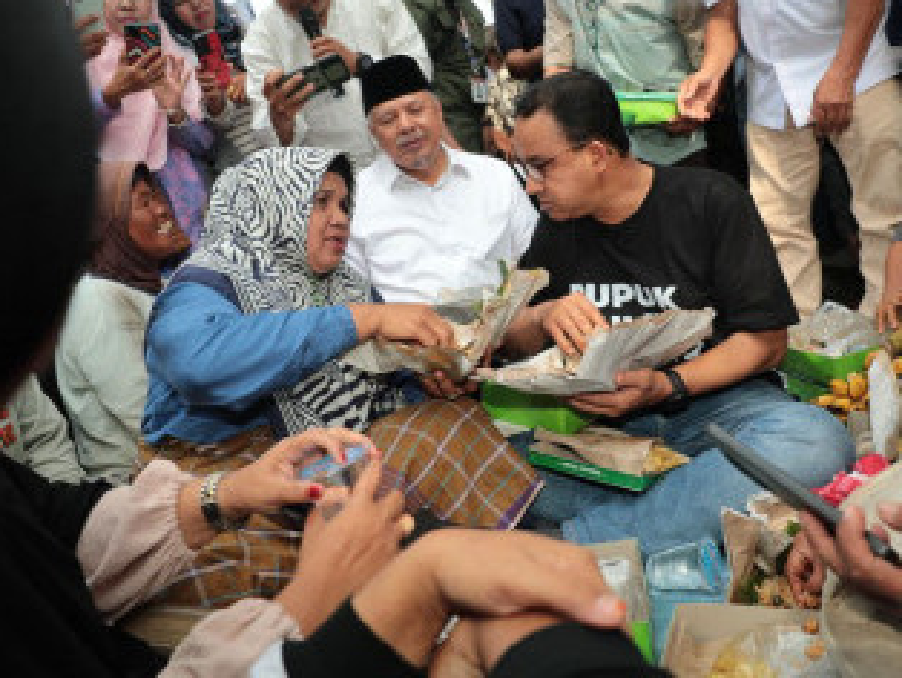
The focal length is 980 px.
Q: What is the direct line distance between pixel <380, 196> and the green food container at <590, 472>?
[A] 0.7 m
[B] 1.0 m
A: [A] 0.7 m
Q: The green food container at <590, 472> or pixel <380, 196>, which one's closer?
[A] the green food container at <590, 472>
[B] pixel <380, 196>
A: [A] the green food container at <590, 472>
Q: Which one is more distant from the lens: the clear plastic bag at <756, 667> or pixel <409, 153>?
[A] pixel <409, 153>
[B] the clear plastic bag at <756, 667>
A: [A] pixel <409, 153>
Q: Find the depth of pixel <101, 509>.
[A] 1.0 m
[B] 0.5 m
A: [A] 1.0 m
